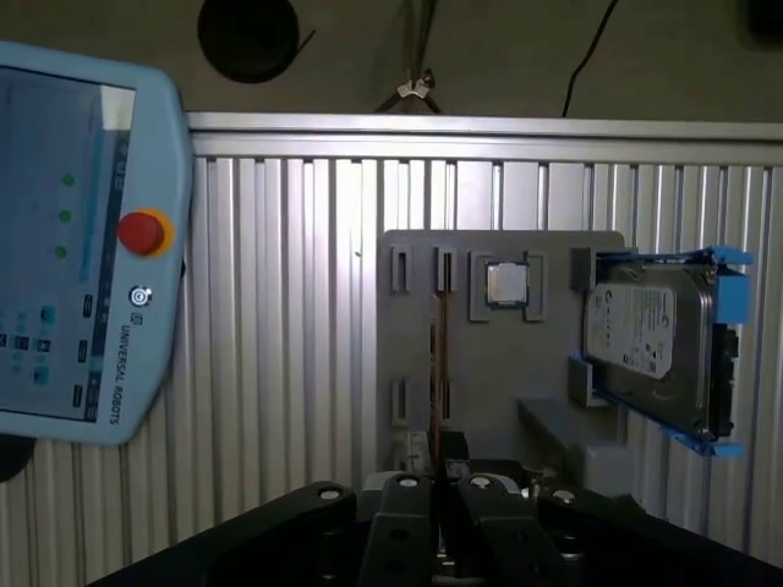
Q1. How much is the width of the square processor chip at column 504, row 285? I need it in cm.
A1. 3.3 cm.

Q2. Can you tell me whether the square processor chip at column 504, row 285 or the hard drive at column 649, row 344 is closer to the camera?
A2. The hard drive.

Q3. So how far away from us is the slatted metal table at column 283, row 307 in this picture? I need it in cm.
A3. 40.7 cm.

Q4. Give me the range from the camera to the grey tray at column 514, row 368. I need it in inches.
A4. 16.2 in.

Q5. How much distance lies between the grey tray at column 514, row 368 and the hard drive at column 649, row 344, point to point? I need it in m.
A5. 0.119 m.

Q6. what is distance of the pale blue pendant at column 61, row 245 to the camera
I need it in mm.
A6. 367 mm.

